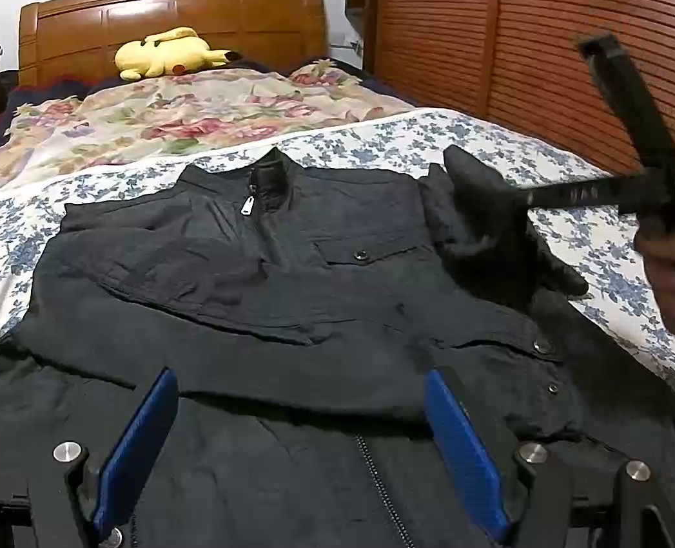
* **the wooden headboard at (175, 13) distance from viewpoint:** 1.321 meters
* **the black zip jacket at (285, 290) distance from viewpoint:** 0.337 meters
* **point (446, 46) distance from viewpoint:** 1.102 meters
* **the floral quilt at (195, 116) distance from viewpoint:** 0.948 meters
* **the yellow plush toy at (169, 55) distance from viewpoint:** 1.251 meters
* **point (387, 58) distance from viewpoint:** 1.427 meters
